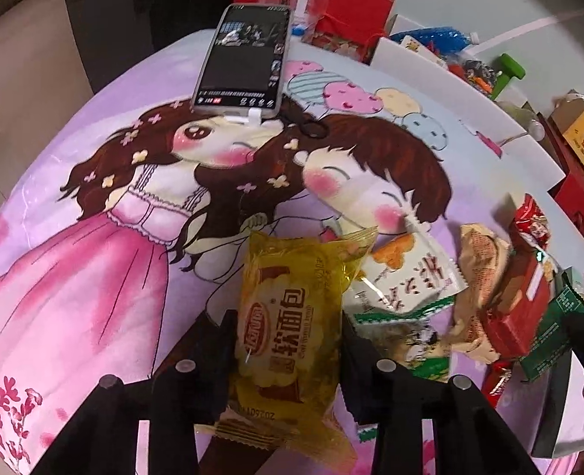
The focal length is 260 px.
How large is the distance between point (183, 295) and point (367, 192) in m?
0.141

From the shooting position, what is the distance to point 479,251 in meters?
0.156

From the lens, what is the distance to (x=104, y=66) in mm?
391

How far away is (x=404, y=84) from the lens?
0.944 feet

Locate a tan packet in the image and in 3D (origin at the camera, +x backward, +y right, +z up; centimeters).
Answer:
(482, 264), at (-14.9, 13.4, -1.7)

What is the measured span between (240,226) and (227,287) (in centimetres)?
3.9

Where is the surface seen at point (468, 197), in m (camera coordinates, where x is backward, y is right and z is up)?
(-0.212, 0.171, 0.040)

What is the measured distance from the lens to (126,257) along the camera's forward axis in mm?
141

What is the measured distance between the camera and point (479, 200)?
0.707ft

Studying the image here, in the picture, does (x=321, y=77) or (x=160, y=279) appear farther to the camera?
(x=321, y=77)

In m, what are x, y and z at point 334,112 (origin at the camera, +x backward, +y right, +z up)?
(-0.226, 0.041, 0.118)

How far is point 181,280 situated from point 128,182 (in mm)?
85

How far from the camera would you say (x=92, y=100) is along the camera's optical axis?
19.2cm

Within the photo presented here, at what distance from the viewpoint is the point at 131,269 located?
0.139 m

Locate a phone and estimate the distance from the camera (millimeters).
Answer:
(245, 58), 202 millimeters

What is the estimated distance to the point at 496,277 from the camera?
0.140 metres

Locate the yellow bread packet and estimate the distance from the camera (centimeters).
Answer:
[290, 324], 8.9 centimeters

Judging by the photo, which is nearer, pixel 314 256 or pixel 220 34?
pixel 314 256

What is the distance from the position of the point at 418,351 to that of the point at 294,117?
200 millimetres

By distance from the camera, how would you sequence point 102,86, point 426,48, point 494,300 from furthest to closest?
point 102,86
point 426,48
point 494,300

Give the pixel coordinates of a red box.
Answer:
(517, 311)
